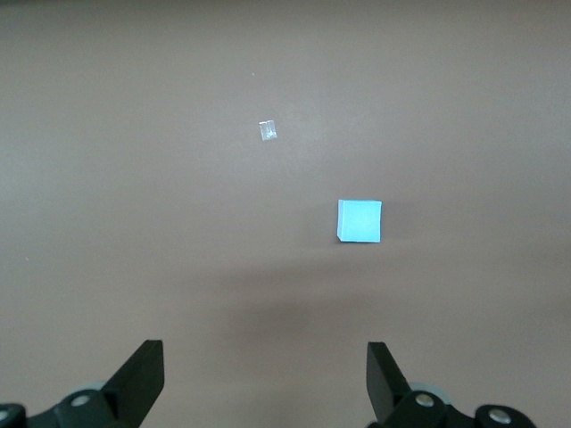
### Teleop here, how wide is the blue block so I can set the jaws?
Approximately 2.6 inches.

